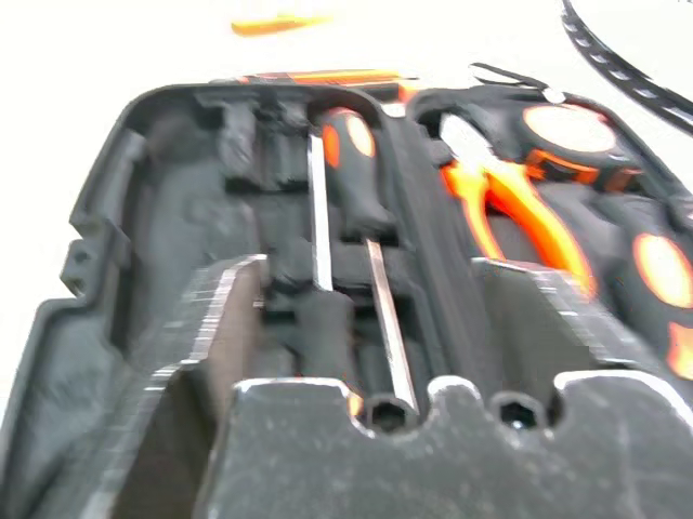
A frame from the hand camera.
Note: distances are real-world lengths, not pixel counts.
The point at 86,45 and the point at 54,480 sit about 302 millimetres from each other.
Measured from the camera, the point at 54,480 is 118 millimetres away.
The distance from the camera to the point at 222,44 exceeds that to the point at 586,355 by 260 millimetres.
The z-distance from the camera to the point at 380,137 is 230 millimetres.
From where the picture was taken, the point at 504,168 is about 221 millimetres away.
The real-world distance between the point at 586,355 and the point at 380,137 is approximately 182 millimetres.
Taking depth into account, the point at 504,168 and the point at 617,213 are 59 millimetres apart.
